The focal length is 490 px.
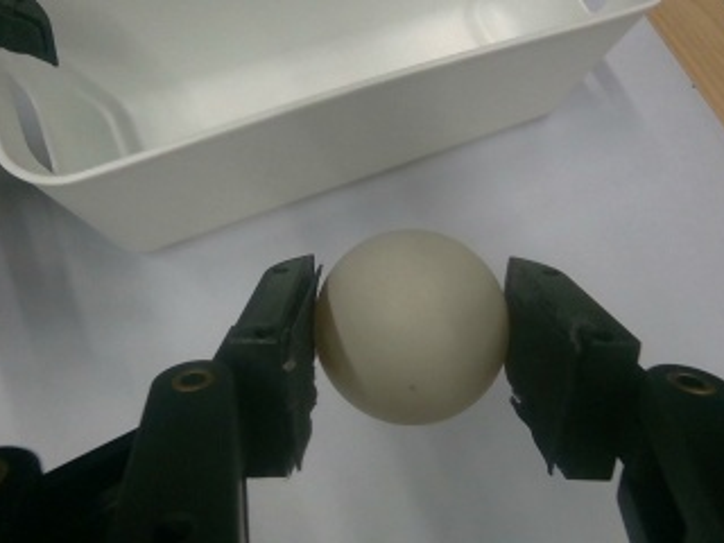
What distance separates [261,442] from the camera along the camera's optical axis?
0.08 m

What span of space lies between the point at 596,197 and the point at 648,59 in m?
0.11

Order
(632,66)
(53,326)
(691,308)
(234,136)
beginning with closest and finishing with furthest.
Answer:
(234,136) < (53,326) < (691,308) < (632,66)

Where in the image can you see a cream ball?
(410, 326)

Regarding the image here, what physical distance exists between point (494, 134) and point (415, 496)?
0.20m

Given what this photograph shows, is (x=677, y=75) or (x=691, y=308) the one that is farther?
(x=677, y=75)

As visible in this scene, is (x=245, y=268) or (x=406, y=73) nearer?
(x=406, y=73)

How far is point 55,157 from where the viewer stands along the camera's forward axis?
0.20m

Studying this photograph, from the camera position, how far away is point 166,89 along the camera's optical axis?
26.7 cm

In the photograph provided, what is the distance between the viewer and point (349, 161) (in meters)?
0.24

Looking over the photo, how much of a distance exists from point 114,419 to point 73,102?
0.15 m

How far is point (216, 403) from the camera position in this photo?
6.4 cm

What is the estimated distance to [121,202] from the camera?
18.3 cm

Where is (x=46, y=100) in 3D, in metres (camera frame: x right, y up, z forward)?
(-0.136, 0.074, 0.210)

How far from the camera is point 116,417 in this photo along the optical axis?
0.742 feet

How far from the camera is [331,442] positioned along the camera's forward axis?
234 mm

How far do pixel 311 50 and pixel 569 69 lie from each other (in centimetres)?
14.2

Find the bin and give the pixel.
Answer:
(256, 114)

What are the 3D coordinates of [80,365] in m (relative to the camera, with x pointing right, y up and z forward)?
(-0.133, -0.044, 0.230)
